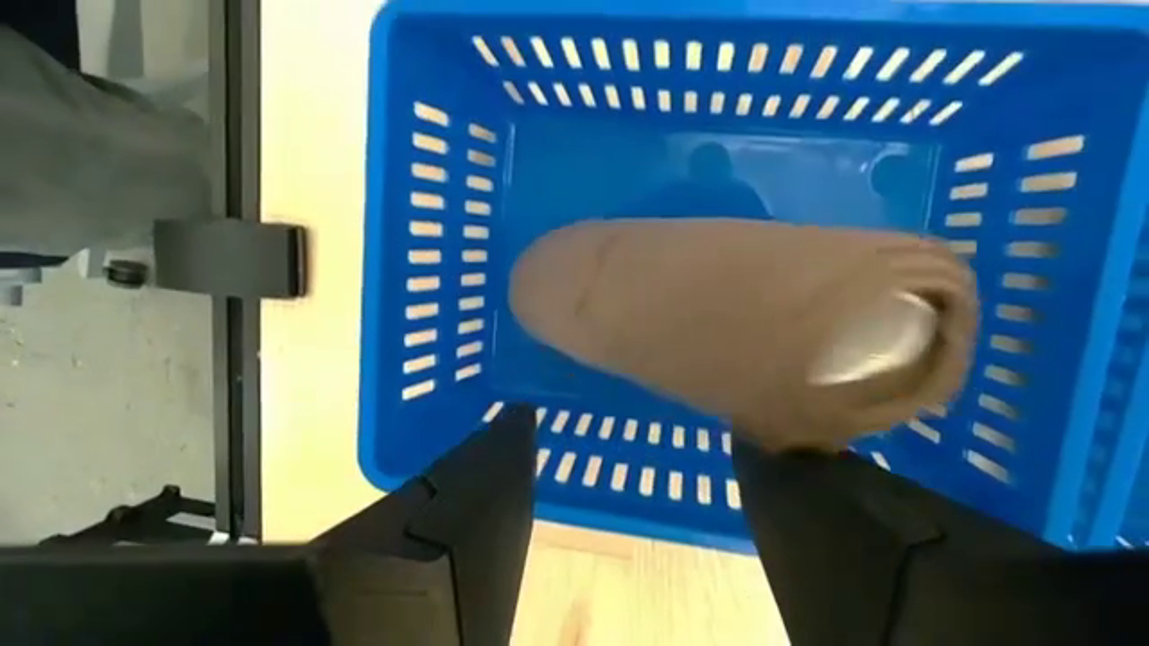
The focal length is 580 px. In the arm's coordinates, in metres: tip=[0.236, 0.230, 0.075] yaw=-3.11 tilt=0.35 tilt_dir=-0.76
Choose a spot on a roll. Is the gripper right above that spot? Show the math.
Roll: at (708, 305)
Where the gripper would land: (670, 361)
Offset right in the image ≈ 0.014 m
Offset up in the image ≈ 0.024 m
Image right, in the arm's axes = (cos(yaw), sin(yaw)) = (cos(-3.11), sin(-3.11)) = (-1.000, -0.032)
Image up, in the arm's axes = (-sin(yaw), cos(yaw)) = (0.032, -1.000)
Move = offset right × image right + offset up × image up = 0.014 × (-1.000, -0.032) + 0.024 × (0.032, -1.000) = (-0.013, -0.024) m
Goal = tip + move = (0.236, 0.230) + (-0.013, -0.024) = (0.223, 0.206) m
Distance to move = √((-0.013)² + (-0.024)²) = 0.027 m
Lined up (within 0.02 m)? 0.027 ≥ 0.02, so no
